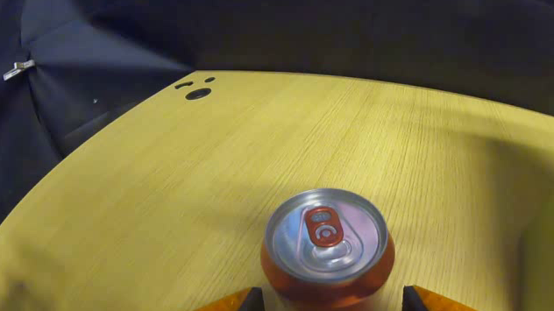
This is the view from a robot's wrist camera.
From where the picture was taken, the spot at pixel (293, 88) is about 19.9 inches away.
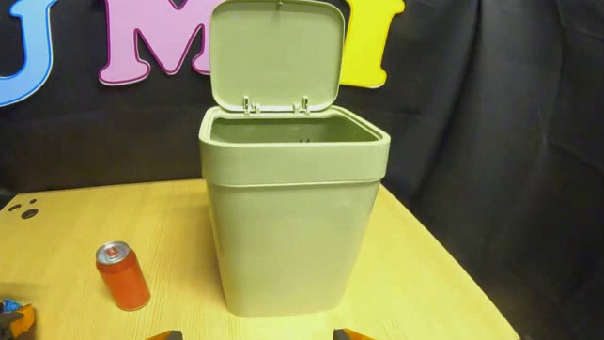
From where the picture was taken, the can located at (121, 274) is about 13.3 inches away.
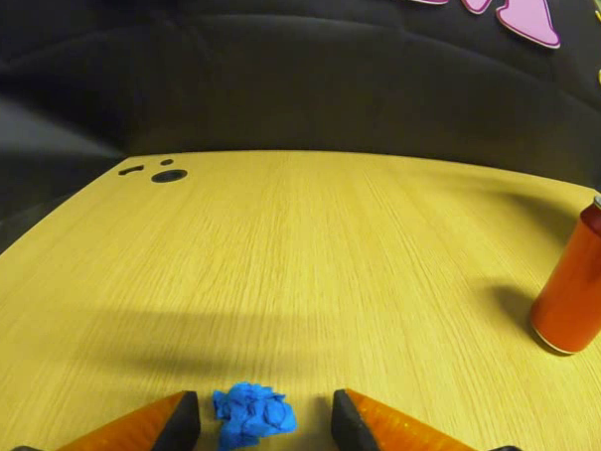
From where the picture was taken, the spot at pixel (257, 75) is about 16.7 inches away.
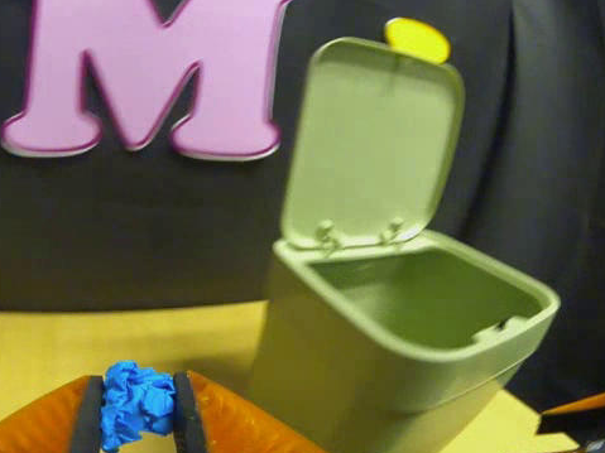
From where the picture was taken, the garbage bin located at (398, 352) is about 8.1 inches away.
